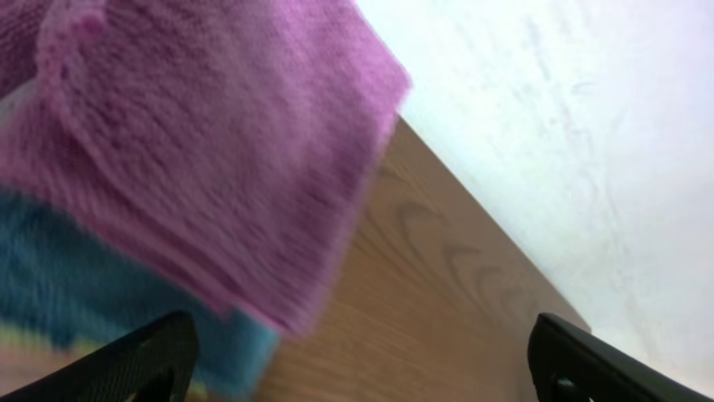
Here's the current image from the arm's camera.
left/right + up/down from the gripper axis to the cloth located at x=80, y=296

14.4 centimetres to the left and 5.4 centimetres down

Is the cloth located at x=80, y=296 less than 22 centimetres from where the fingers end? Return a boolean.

True

